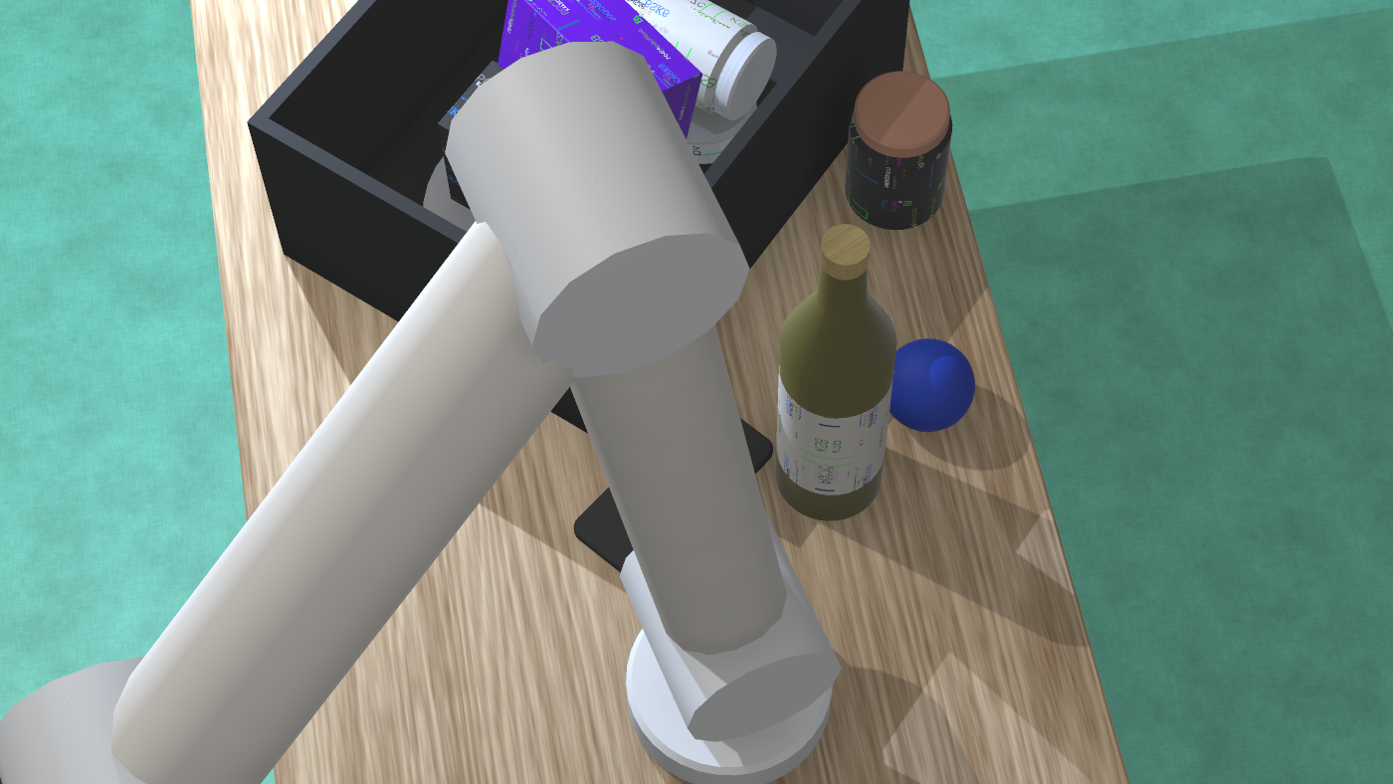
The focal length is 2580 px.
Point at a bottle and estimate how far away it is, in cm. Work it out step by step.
Position in the image: (835, 387)
Edges: (779, 366), (893, 378)
Span in the image = √((893 − 779)² + (378 − 366)²) = 115 px
True span ≈ 7.4 cm
Distance = focal length × true span / span in the image = 2580 × 7.4 / 115 = 166.0 cm
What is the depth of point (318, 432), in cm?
120.7
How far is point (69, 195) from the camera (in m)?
2.842
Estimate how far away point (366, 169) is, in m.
1.962
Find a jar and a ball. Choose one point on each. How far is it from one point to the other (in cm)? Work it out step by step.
Jar: pixel (897, 150), depth ≈ 185.1 cm
Ball: pixel (930, 385), depth ≈ 180.3 cm
Offset across the image ≈ 17.0 cm
Depth offset = 185.1 − 180.3 = 4.8 cm
Total distance = √(offset across the image² + depth offset²) = √(17.0² + 4.8²) = 17.7 cm
